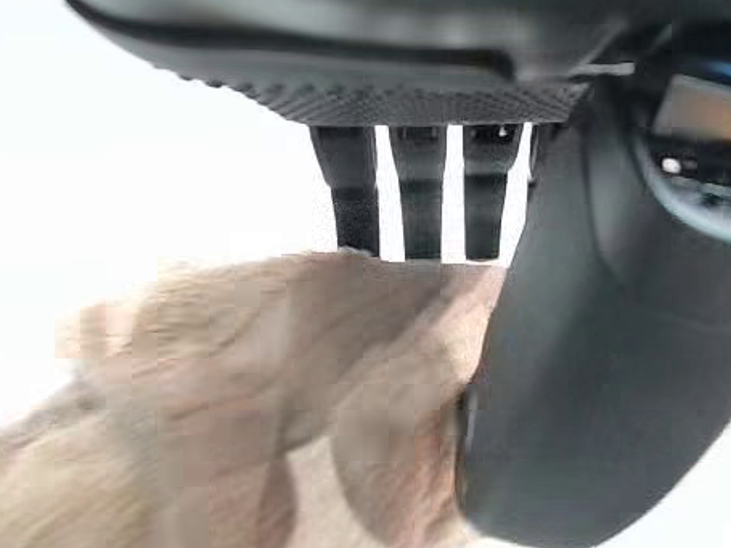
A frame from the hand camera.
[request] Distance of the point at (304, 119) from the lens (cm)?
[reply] ~8.6 centimetres
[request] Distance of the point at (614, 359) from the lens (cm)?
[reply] ~5.8 centimetres
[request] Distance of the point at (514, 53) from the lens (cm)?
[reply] ~5.6 centimetres
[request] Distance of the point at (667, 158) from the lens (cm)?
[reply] ~4.8 centimetres
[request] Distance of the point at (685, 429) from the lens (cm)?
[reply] ~6.1 centimetres
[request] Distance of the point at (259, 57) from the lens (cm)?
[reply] ~6.4 centimetres
